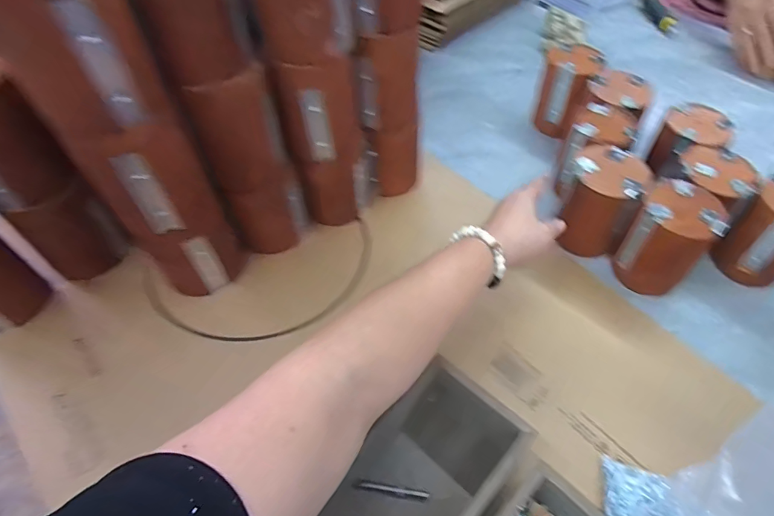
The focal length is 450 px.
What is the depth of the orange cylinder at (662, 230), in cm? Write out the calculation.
Opposite edges: (704, 189), (626, 288)
Actual size ~ 13.2 cm
Size in the image = sqrt((704 - 626)**2 + (288 - 189)**2) = 126 px
Depth = focal length * actual size / size in the image = 450 * 13.2 / 126 = 47.1 cm
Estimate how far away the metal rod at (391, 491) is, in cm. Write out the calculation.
Opposite edges: (353, 483), (429, 497)
Actual size ~ 6.1 cm
Size in the image = sqrt((429 - 353)**2 + (497 - 483)**2) = 77 px
Depth = focal length * actual size / size in the image = 450 * 6.1 / 77 = 35.6 cm
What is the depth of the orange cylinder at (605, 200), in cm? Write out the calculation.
Opposite edges: (624, 150), (570, 253)
Actual size ~ 12.8 cm
Size in the image = sqrt((624 - 570)**2 + (253 - 150)**2) = 116 px
Depth = focal length * actual size / size in the image = 450 * 12.8 / 116 = 49.7 cm
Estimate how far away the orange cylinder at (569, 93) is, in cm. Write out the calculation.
Opposite edges: (588, 45), (538, 131)
Actual size ~ 13.7 cm
Size in the image = sqrt((588 - 538)**2 + (131 - 45)**2) = 99 px
Depth = focal length * actual size / size in the image = 450 * 13.7 / 99 = 62.3 cm
